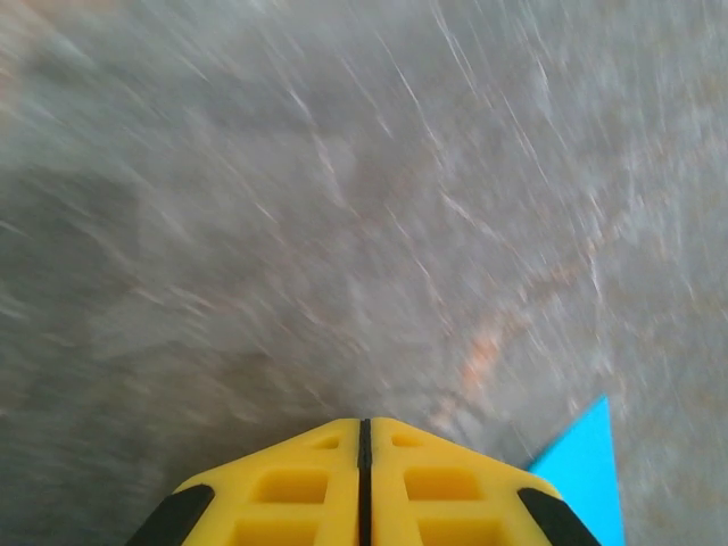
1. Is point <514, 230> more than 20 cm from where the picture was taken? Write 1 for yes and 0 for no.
0
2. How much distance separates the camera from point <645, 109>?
Roughly 16.5 cm.
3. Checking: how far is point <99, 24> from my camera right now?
Roughly 6.5 cm.
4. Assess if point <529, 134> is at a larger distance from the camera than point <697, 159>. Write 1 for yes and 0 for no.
0
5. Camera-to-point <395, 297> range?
Roughly 10.1 cm.
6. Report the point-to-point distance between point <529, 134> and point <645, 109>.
Roughly 7.4 cm.
